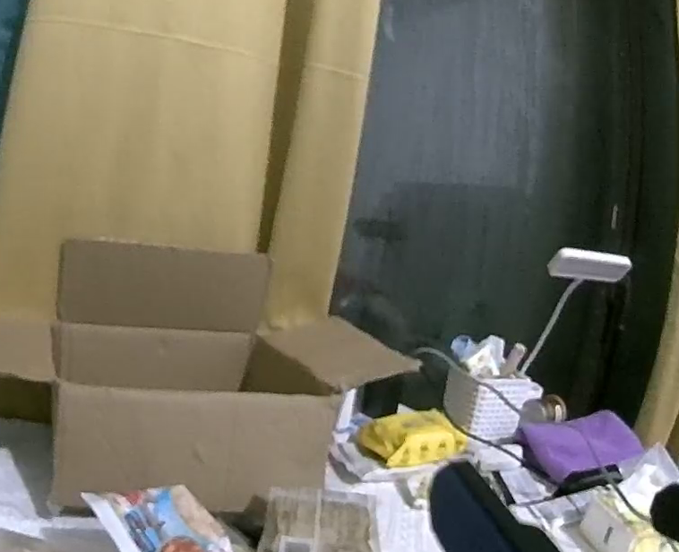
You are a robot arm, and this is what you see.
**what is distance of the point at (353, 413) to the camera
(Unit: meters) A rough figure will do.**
0.77

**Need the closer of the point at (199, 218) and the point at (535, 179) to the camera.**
point at (199, 218)

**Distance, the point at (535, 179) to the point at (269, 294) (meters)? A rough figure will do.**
0.65

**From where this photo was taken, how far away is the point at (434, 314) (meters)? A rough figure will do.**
1.09

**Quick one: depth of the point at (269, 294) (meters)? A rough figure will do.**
0.72

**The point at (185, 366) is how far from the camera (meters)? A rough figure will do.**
0.69

